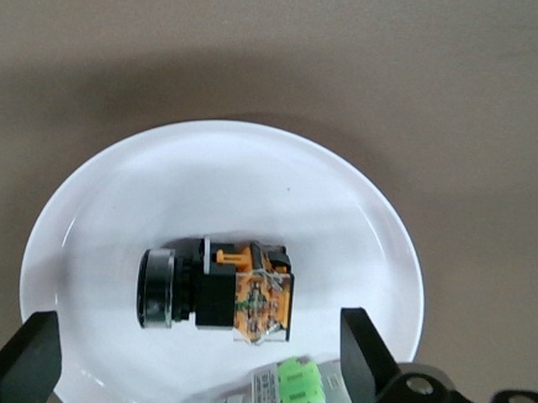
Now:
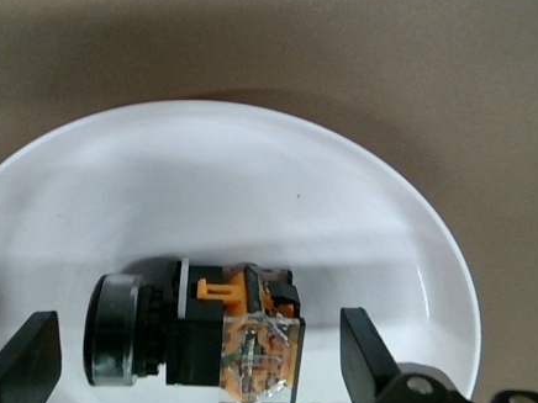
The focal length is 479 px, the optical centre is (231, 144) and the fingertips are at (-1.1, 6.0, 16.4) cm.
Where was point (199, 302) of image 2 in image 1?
[218, 265]
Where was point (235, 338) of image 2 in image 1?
[244, 288]
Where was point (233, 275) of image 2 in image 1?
[242, 249]
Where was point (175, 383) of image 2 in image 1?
[202, 325]
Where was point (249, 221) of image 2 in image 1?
[253, 208]
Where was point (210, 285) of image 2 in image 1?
[225, 254]
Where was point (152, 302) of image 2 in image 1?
[184, 266]
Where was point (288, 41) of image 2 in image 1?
[279, 78]
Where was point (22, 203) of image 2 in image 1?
[88, 200]
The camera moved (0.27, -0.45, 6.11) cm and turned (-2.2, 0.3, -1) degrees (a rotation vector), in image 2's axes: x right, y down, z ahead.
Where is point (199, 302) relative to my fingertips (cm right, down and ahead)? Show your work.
In image 1: (218, 265)
Lens distortion: small
Corrected for the turn = (218, 265) rotated by (2.2, -0.3, 1) degrees = (214, 245)
Disparity in y = 245 - 302 = -57 px
Pixels from centre = 245 - 144 = 101 px
Depth = (focal length × move down - pixels from centre × move ahead) / disparity = (479 × (-0.45) - 101 × 6.11) / (-57) = (-215.55 - 617.11) / (-57) = -832.66 / (-57) = 14.6 cm
Right of the camera = (x - centre x) × depth / focal length = (199 - 231) × 14.6 / 479 = -1.0 cm
Down from the camera = (y - centre y) × depth / focal length = (302 - 144) × 14.6 / 479 = 4.8 cm
Offset = (right, down, depth) - fingertips = (-1.0, 4.8, 14.6) - (-1.1, 6.0, 16.4) = (0.1, -1.2, -1.8) cm
Between the fingers? maybe
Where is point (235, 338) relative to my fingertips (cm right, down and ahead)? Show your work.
In image 1: (244, 288)
Lens distortion: small
Corrected for the turn = (244, 288) rotated by (2.2, -0.3, 1) degrees = (239, 268)
Disparity in y = 268 - 338 = -70 px
Pixels from centre = 268 - 144 = 124 px
Depth = (focal length × move down - pixels from centre × move ahead) / disparity = (479 × (-0.45) - 124 × 6.11) / (-70) = (-215.55 - 757.64) / (-70) = -973.19 / (-70) = 13.9 cm
Right of the camera = (x - centre x) × depth / focal length = (235 - 231) × 13.9 / 479 = 0.1 cm
Down from the camera = (y - centre y) × depth / focal length = (338 - 144) × 13.9 / 479 = 5.6 cm
Offset = (right, down, depth) - fingertips = (0.1, 5.6, 13.9) - (-1.1, 6.0, 16.4) = (1.2, -0.4, -2.5) cm
Between the fingers? yes
